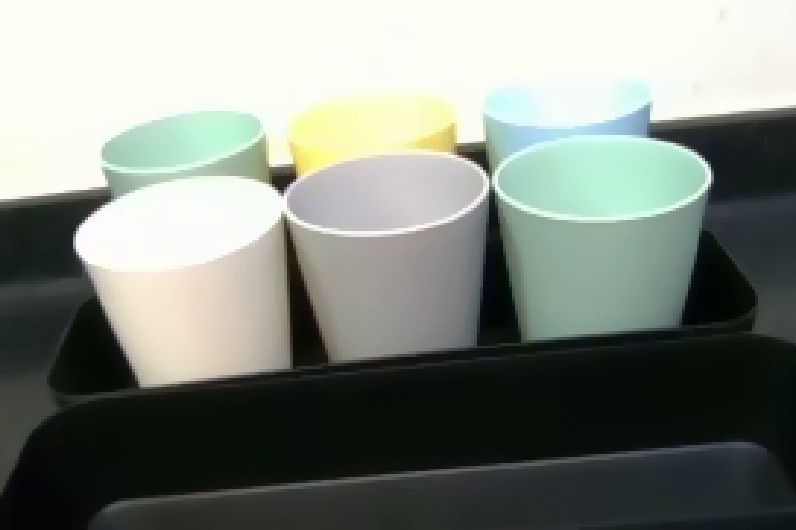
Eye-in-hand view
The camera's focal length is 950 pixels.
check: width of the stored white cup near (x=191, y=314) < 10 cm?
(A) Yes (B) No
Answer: A
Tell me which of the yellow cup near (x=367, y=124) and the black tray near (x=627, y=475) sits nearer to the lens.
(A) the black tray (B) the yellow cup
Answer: A
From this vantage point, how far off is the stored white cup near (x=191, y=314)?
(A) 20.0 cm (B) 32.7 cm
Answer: B
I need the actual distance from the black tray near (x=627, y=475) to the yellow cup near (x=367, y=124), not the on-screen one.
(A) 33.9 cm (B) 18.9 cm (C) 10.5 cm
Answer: B
